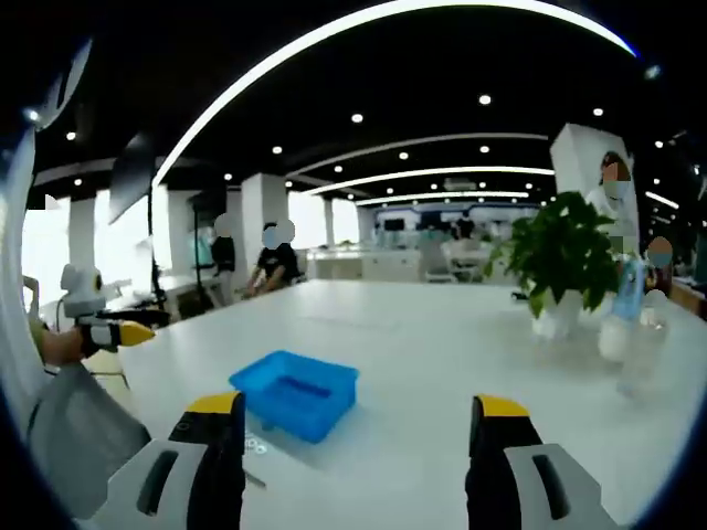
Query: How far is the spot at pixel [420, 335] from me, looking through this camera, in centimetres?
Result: 55 centimetres
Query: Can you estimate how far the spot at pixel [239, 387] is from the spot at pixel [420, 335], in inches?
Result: 17 inches
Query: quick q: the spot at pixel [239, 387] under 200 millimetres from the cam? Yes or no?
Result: no
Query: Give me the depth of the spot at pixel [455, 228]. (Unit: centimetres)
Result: 491 centimetres
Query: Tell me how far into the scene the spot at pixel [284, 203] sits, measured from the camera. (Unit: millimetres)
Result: 4174 millimetres
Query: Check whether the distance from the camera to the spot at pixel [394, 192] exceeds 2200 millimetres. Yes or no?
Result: yes
